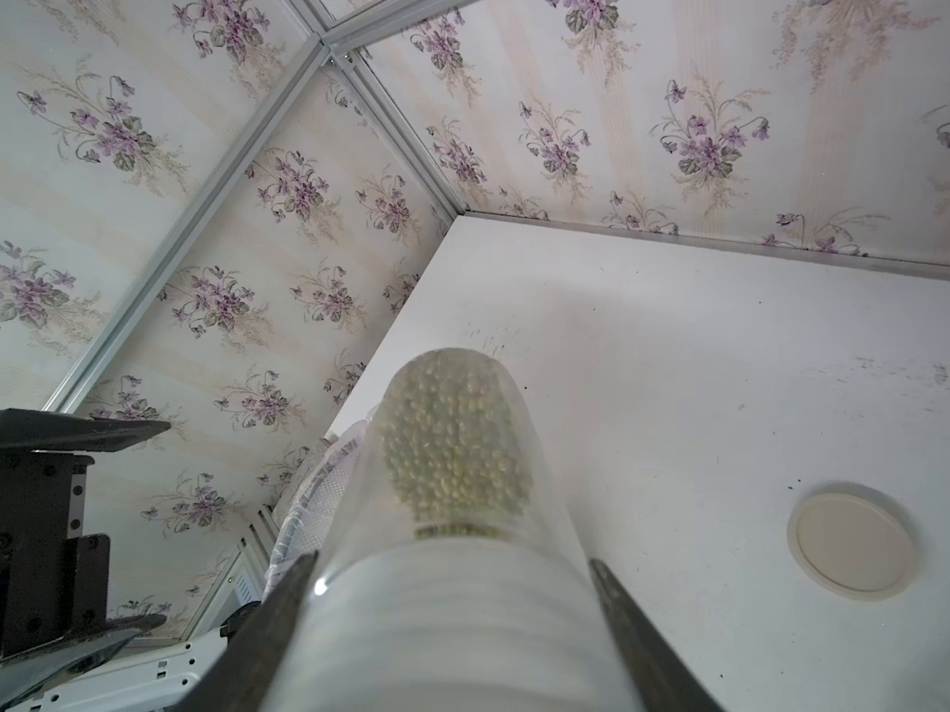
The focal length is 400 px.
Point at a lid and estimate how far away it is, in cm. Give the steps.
Location: (849, 544)
Edges: (830, 590), (873, 503)
Size in pixels = √((873 − 830)² + (590 − 503)²) = 97 px
Physical size ≈ 8.2 cm
Distance from the camera = focal length × physical size / size in pixels = 400 × 8.2 / 97 = 33.8 cm
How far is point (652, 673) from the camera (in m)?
0.063
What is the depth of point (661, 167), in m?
0.543
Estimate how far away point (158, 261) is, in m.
0.582
